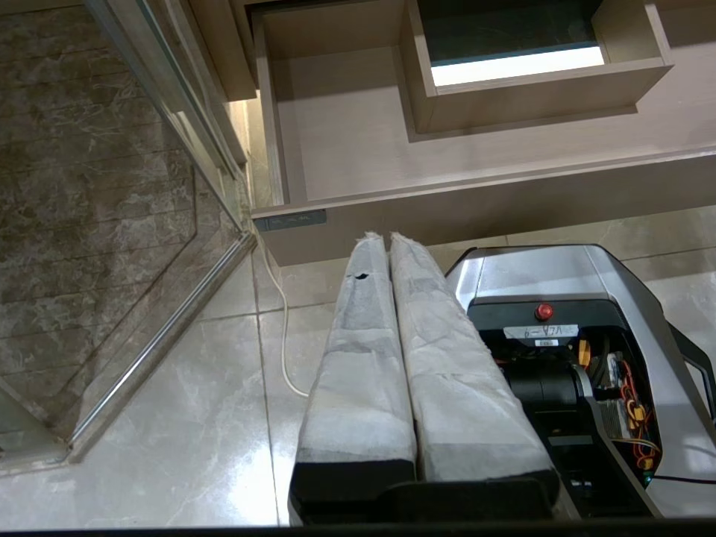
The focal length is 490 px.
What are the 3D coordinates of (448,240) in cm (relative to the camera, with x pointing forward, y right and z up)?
(86.5, 16.0, 4.8)

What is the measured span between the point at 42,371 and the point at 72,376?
6.6 centimetres

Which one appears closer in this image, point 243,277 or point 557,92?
point 557,92

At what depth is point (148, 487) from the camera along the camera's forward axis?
96.0cm

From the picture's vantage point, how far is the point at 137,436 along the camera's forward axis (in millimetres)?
987

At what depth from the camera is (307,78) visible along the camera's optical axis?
3.021ft

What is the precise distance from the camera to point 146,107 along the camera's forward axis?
115.3cm

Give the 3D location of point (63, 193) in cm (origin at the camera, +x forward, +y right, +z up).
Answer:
(110.1, -68.3, 17.3)

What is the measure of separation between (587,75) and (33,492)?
1289mm

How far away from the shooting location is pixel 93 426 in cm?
96.6

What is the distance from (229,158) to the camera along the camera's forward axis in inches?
39.42

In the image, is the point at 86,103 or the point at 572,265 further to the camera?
the point at 86,103

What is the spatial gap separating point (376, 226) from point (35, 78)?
102.0 centimetres

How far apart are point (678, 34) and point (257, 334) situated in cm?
104.5

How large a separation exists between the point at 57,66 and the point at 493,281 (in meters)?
1.166

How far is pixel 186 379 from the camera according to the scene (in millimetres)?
1021

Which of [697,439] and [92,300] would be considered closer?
[697,439]

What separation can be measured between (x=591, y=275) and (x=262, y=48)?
0.678 m

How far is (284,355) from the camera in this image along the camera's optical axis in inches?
41.00

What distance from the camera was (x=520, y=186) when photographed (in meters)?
0.678

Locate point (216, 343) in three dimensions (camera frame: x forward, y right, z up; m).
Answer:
(1.044, -0.309, -0.165)
